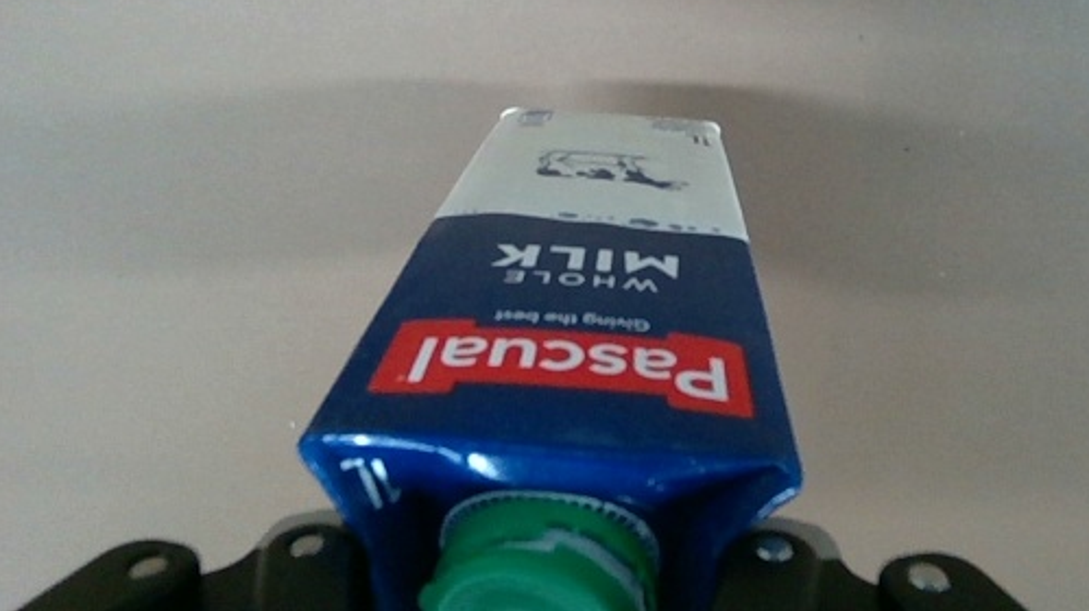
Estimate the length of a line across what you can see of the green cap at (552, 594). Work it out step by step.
Real span ≈ 3.2 cm
Opposite edges: (422, 594), (653, 594)
Apparent span = 653 - 422 = 231 px
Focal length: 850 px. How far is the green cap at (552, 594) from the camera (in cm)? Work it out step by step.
Depth = focal length × real span / apparent span = 850 × 3.2 / 231 = 11.8 cm
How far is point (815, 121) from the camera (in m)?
0.396
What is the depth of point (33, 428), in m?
0.459
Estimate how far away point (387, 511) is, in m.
0.124
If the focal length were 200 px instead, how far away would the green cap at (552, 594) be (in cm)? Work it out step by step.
Depth = focal length × real span / apparent span = 200 × 3.2 / 231 = 2.8 cm
